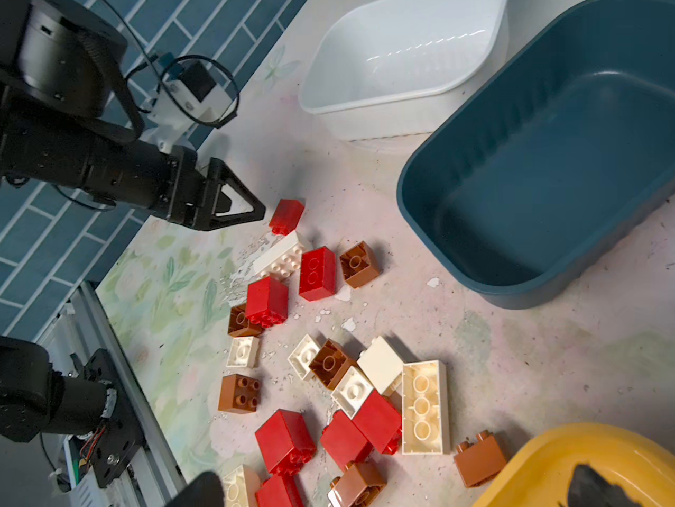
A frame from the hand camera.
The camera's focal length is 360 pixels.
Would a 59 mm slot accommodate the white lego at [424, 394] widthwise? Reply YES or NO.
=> YES
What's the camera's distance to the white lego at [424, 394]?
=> Roughly 28.1 cm from the viewpoint.
